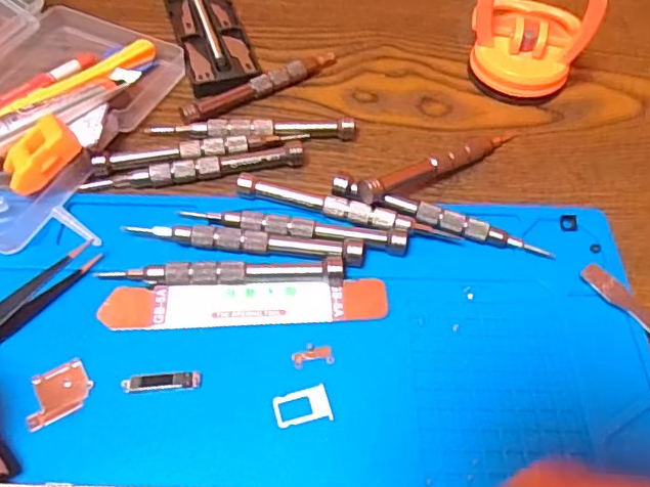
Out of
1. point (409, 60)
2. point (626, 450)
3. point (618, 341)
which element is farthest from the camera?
point (409, 60)

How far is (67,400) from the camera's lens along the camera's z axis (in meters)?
0.225

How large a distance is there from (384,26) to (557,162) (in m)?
0.139

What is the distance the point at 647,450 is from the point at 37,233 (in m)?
0.263

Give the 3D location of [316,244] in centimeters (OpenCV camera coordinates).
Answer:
(-0.4, 0.0, 26.1)

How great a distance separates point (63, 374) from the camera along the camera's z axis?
0.230 meters

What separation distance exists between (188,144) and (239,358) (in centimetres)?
11.6

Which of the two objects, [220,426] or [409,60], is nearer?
[220,426]

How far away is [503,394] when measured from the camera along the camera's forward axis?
23.3 cm

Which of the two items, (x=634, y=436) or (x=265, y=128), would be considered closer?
(x=634, y=436)

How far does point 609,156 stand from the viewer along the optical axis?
313mm

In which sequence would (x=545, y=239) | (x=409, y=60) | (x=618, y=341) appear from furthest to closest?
1. (x=409, y=60)
2. (x=545, y=239)
3. (x=618, y=341)

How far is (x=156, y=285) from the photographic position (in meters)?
0.252

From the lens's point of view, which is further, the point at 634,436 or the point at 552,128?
the point at 552,128

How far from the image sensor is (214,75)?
0.325m

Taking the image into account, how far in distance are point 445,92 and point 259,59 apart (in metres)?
0.108

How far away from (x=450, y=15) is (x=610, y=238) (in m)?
0.178

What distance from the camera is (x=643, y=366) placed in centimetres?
24.2

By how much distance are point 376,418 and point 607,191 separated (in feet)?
0.560

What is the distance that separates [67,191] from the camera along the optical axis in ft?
0.910

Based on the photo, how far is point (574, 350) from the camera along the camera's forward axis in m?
0.245

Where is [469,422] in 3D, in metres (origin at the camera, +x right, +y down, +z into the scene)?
(0.055, 0.068, 0.226)

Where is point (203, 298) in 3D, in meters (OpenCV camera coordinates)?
(-0.051, 0.023, 0.248)
